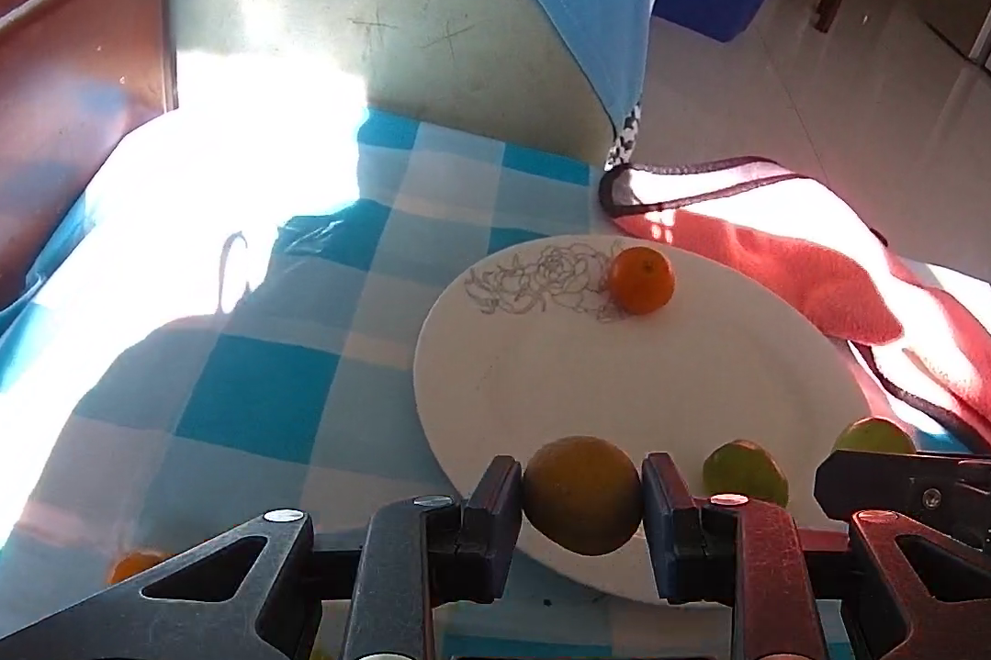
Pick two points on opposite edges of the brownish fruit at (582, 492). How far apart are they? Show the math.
Physical size ≈ 2.5 cm
Endpoints: (582, 436), (582, 553)
Size in the image = 553 − 436 = 117 px
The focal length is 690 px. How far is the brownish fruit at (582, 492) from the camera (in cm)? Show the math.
Distance from the camera = focal length × physical size ÷ size in the image = 690 × 2.5 ÷ 117 = 14.7 cm
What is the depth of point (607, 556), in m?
0.222
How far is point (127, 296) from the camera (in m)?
0.267
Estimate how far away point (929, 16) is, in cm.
294.8
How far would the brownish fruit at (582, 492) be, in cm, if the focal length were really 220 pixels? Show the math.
Distance from the camera = focal length × physical size ÷ size in the image = 220 × 2.5 ÷ 117 = 4.7 cm
